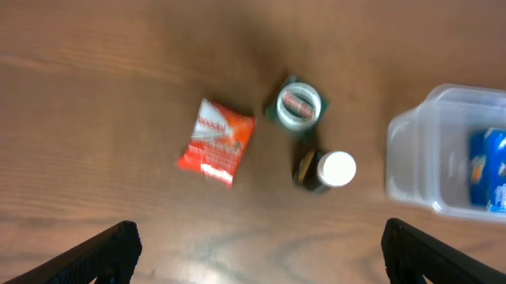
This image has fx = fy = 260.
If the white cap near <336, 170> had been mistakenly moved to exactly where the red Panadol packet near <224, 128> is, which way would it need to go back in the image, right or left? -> Right
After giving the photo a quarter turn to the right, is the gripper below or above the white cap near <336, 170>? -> Above
